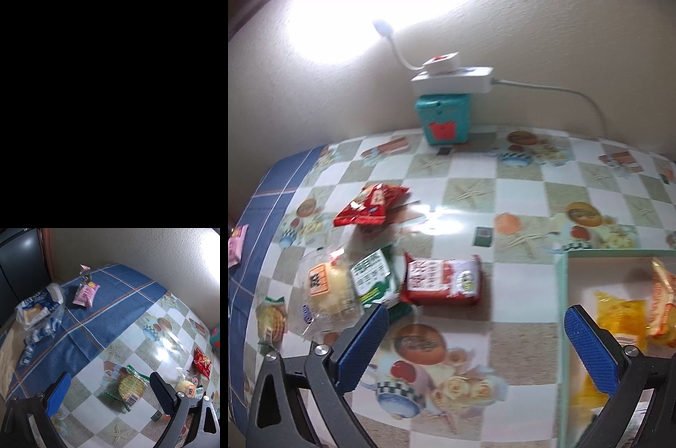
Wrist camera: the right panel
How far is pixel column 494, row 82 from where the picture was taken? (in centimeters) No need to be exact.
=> 25 centimeters
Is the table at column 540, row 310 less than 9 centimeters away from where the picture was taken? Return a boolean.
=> False
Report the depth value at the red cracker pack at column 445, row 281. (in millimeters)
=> 182 millimeters
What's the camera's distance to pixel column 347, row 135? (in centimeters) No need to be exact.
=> 41 centimeters
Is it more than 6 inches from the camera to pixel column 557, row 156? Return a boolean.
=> True
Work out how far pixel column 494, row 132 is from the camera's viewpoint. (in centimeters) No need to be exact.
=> 35 centimeters
